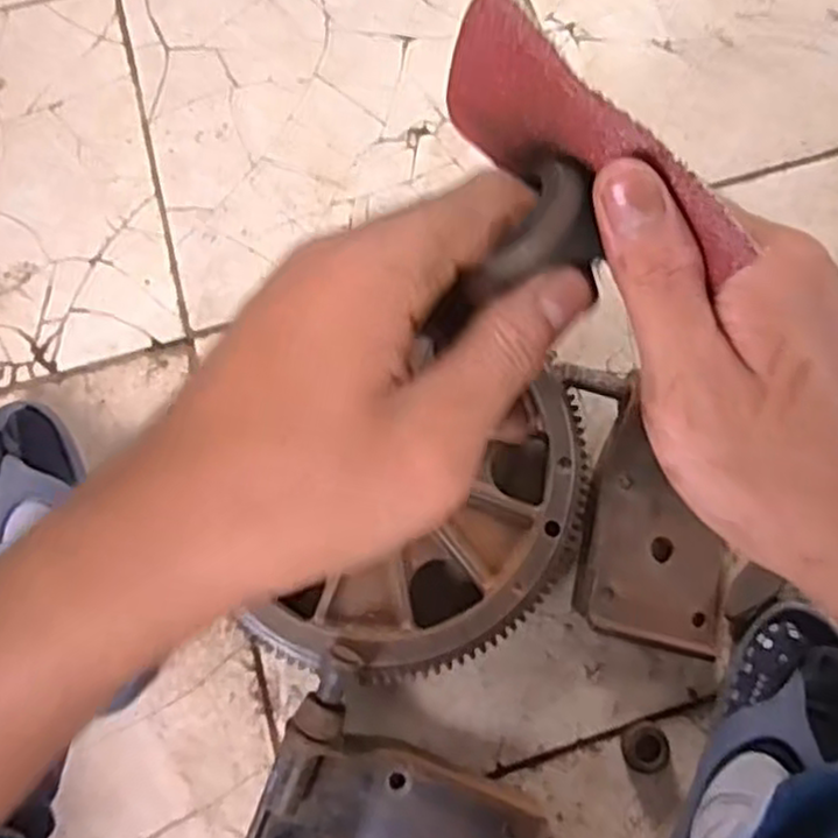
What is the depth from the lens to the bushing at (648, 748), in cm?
62.4
